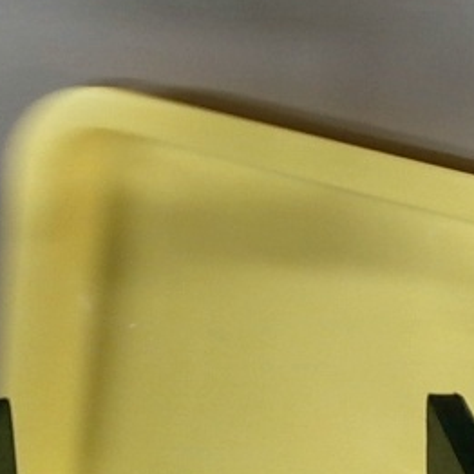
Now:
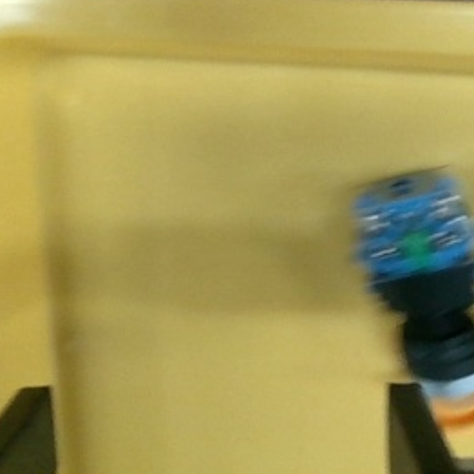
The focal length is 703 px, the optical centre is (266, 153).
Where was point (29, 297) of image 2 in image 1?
[69, 340]
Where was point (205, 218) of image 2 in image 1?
[238, 301]
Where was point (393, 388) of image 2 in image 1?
on the gripper
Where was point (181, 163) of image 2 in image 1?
[225, 251]
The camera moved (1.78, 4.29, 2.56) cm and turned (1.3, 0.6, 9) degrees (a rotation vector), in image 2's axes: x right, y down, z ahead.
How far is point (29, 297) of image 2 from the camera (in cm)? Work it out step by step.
Match in image 1: (69, 340)
Lens distortion: small
Corrected for the turn = (69, 340) rotated by (-1.3, -0.6, -9) degrees = (93, 387)
Shift in y = 387 - 297 = 90 px
Pixels from centre = 387 - 153 = 234 px
Depth = (focal length × move down - pixels from centre × move ahead) / shift = (703 × 4.29 - 234 × 2.56) / 90 = (3015.87 - 599.04) / 90 = 2416.83 / 90 = 26.9 cm
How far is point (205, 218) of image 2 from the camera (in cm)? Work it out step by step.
Match in image 1: (238, 301)
Lens distortion: small
Corrected for the turn = (238, 301) rotated by (-1.3, -0.6, -9) degrees = (255, 321)
Shift in y = 321 - 218 = 103 px
Pixels from centre = 321 - 153 = 168 px
Depth = (focal length × move down - pixels from centre × move ahead) / shift = (703 × 4.29 - 168 × 2.56) / 103 = (3015.87 - 430.08) / 103 = 2585.79 / 103 = 25.1 cm
